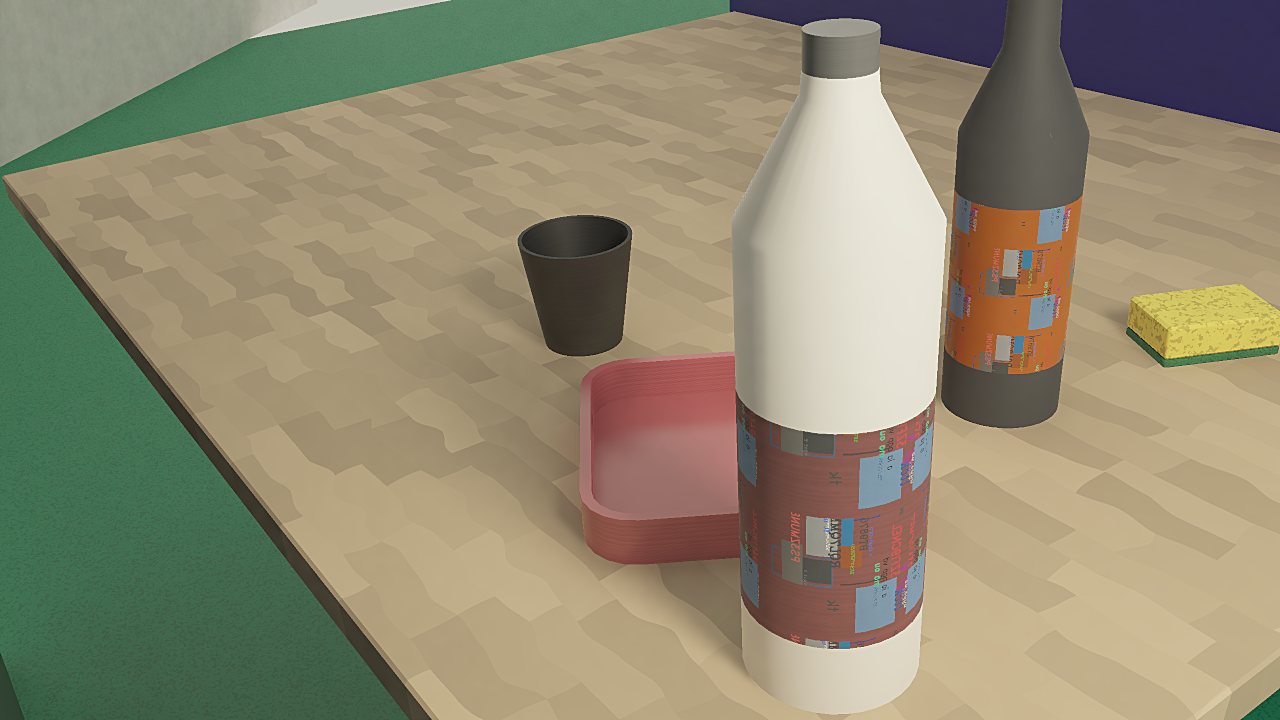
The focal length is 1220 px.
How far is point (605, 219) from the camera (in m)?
0.93
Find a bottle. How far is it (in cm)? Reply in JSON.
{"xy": [835, 387], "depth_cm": 49.2}
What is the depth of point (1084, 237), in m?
1.05
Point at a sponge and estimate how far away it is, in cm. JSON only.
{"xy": [1204, 325], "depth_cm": 83.3}
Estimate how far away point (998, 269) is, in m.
0.74
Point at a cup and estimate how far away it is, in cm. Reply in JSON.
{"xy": [578, 285], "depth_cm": 87.4}
